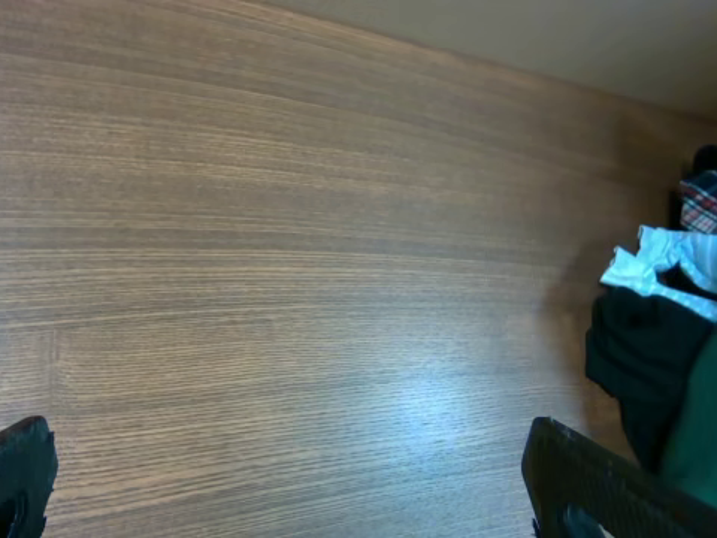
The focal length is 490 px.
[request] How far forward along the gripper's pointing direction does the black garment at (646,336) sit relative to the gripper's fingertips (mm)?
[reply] Roughly 282 mm ahead of the tips.
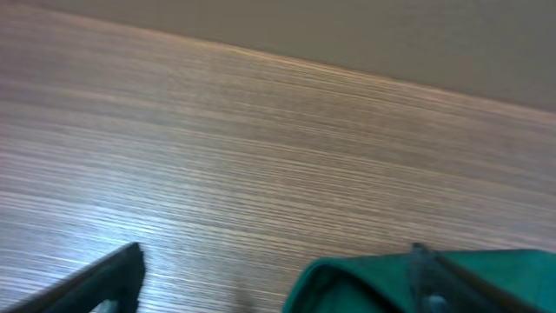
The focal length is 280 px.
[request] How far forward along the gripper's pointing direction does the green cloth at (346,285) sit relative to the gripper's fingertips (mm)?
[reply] Roughly 50 mm ahead of the tips.
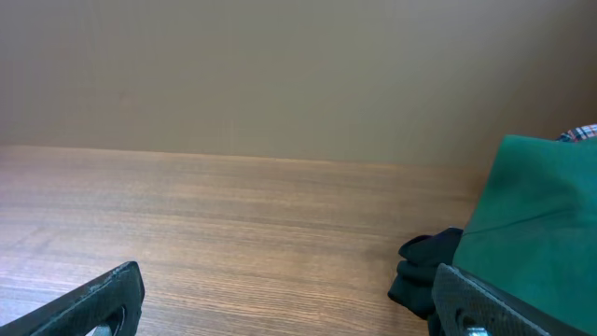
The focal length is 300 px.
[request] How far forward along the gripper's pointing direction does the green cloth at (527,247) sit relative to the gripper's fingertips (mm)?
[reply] Roughly 89 mm ahead of the tips.
